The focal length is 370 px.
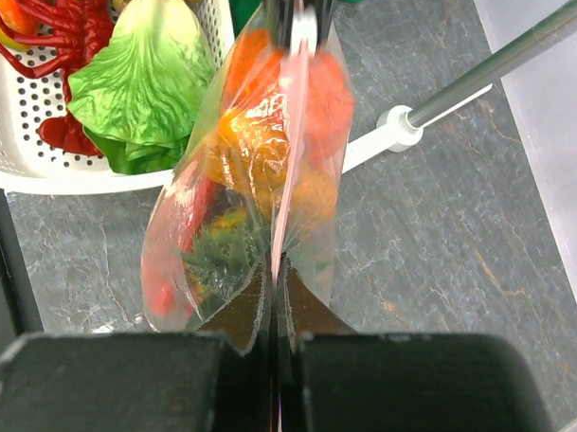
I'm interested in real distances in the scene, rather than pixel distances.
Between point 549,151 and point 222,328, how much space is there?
67.4 cm

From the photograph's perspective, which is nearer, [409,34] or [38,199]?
[38,199]

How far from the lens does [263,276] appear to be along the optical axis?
0.121 metres

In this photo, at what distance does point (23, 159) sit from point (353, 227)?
36.9cm

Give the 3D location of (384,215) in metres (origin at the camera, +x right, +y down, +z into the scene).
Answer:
(0.126, -0.001, 0.493)

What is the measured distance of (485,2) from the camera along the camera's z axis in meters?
0.607

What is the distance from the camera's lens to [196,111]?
32.1 centimetres

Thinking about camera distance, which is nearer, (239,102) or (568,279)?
(239,102)

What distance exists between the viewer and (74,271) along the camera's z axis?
1.179 ft

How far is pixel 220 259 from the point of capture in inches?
6.62

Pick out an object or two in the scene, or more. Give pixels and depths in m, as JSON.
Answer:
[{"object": "food", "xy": [263, 139], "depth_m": 0.145}, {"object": "zipper", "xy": [290, 158], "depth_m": 0.142}]

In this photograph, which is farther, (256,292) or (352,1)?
(352,1)

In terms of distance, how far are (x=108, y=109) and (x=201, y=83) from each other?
0.081m

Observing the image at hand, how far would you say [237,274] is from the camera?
0.161 m

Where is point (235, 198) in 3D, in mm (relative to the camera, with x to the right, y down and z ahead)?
(-22, -7, 155)

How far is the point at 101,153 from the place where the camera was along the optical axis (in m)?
0.351

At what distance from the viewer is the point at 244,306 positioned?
94 millimetres

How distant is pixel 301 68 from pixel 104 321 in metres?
0.333
